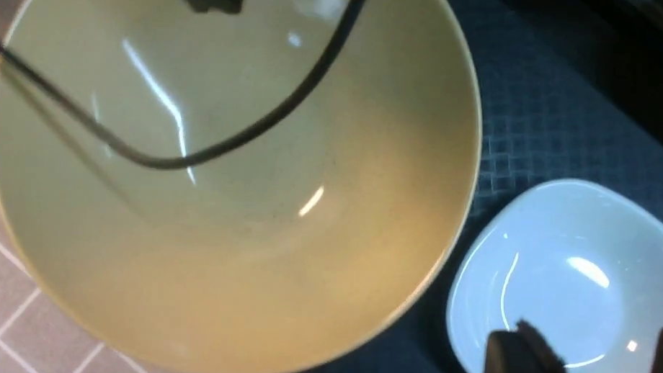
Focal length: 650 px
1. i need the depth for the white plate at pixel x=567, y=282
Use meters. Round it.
0.37 m
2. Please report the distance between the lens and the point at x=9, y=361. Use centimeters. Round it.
38 cm
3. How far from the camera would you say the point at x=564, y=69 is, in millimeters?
389 mm
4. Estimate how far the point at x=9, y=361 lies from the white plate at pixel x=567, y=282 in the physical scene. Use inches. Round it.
13 in
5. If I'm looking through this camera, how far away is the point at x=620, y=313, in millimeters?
368 mm
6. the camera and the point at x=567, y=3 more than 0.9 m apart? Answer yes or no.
No
